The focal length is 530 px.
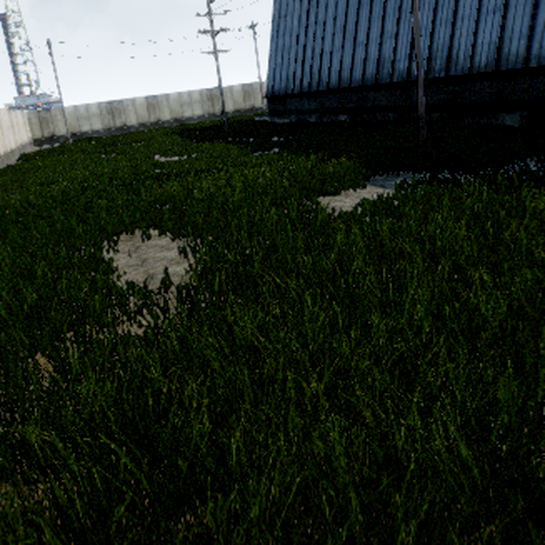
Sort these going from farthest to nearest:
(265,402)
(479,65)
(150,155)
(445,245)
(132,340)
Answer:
(150,155) → (479,65) → (445,245) → (132,340) → (265,402)

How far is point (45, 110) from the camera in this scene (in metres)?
52.9

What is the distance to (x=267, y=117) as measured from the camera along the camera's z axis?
43.0 m

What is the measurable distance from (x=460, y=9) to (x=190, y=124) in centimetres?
3699

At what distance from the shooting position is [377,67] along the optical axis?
27.3 meters

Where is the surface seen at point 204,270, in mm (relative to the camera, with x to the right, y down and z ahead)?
(-904, -51, 7088)

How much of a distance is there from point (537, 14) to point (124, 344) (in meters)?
18.9

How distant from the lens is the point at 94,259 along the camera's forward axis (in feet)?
30.8

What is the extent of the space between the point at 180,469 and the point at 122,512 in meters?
0.53

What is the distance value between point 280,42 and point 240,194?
3245 cm

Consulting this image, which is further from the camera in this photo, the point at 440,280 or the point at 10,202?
the point at 10,202

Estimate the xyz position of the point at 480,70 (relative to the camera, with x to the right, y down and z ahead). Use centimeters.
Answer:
(826, -804, 2053)

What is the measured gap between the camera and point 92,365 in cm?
533

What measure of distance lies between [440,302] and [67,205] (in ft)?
38.9

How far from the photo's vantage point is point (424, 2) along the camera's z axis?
77.6 feet

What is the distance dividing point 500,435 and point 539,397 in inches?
19.2

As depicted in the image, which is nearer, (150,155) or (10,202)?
(10,202)

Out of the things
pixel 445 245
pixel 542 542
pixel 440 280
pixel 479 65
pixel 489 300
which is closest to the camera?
pixel 542 542

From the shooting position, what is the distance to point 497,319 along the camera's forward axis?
4721 millimetres

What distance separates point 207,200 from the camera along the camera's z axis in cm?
1208

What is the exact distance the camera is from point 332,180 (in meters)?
13.3

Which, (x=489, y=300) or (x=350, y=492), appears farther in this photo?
(x=489, y=300)

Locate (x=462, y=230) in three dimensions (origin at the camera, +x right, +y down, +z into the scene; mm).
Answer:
(2454, -565, 6895)
